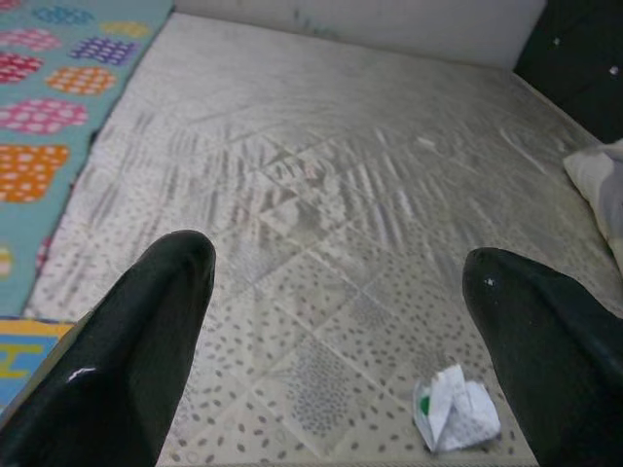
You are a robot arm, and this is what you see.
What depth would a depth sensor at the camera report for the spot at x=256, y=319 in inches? 18.4
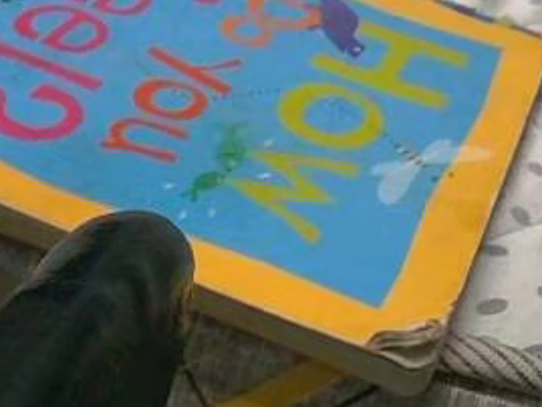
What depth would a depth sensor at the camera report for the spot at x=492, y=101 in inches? 10.4
